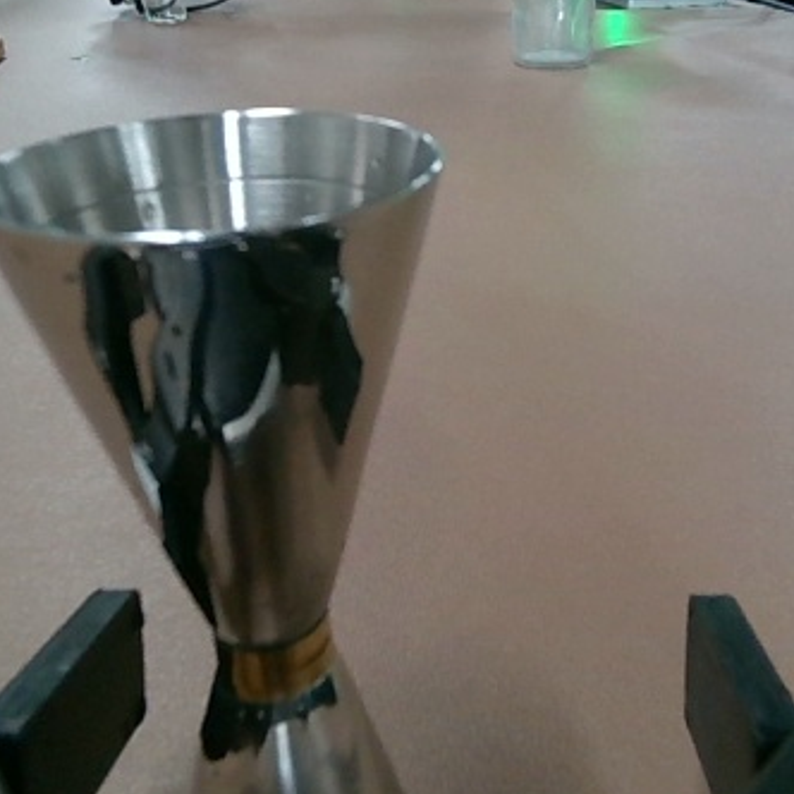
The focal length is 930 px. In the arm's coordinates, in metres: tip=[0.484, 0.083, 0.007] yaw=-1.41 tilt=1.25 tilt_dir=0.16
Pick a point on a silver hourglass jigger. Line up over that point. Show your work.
Silver hourglass jigger: pixel (218, 371)
Where the gripper would land: (424, 704)
Gap right in the picture ≈ -0.013 m
Gap up in the picture ≈ -0.048 m, ignoring height (the point only appears above the landing spot because of the viewpoint)
Picture right, in the arm's axes = (cos(yaw), sin(yaw)) = (cos(-1.41), sin(-1.41)) = (0.160, -0.987)
Picture up, in the arm's axes = (-sin(yaw), cos(yaw)) = (0.987, 0.160)
Move = gap right · picture right + gap up · picture up = -0.013 · (0.160, -0.987) + (-0.048) · (0.987, 0.160) = (-0.049, 0.005) m
Target = tip + move = (0.484, 0.083) + (-0.049, 0.005) = (0.435, 0.088) m
Distance to move = √((-0.049)² + 0.005²) = 0.049 m
Lined up before the move (within 0.02 m)? 0.049 ≥ 0.02, so no
